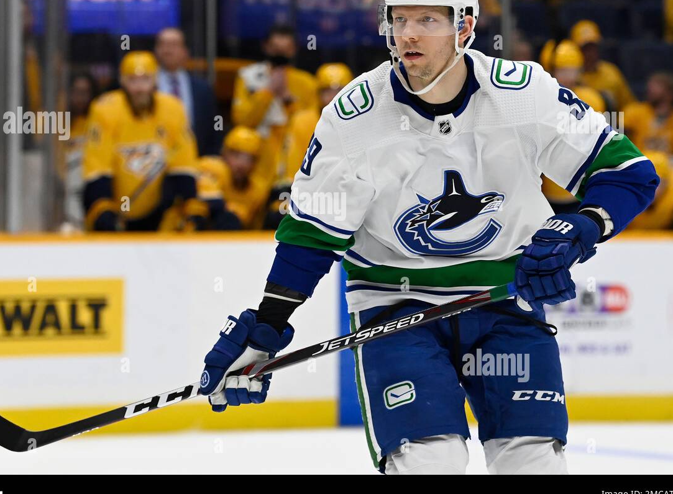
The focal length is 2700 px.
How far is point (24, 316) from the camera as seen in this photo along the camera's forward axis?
10.5m

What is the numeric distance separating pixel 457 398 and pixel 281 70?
726 cm

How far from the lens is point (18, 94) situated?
11.1 metres

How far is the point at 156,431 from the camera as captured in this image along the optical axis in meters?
10.9

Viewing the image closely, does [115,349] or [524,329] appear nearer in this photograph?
[524,329]

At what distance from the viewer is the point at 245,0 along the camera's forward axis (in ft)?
42.3

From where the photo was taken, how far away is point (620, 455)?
994cm

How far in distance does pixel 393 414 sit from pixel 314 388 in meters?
5.86

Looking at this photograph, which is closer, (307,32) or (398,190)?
(398,190)

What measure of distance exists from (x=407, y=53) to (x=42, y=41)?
20.6 feet

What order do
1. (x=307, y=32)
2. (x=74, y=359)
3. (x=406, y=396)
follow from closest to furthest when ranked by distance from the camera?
(x=406, y=396) < (x=74, y=359) < (x=307, y=32)

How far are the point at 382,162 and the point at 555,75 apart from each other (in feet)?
21.1

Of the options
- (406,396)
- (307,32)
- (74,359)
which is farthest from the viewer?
(307,32)

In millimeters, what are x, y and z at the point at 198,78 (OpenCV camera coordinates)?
(-630, -771, 12343)

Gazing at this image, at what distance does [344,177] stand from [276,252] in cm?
36

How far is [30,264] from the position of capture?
10631 mm

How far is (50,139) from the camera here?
37.2ft

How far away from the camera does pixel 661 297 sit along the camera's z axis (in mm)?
11545

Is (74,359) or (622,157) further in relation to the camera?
(74,359)

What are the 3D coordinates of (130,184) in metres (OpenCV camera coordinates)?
(-0.88, -0.27, 11.48)

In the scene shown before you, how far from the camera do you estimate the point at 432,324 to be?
552 centimetres

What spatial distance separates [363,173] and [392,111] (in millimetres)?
149

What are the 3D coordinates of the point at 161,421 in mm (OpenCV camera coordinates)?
(-704, 700, 10857)
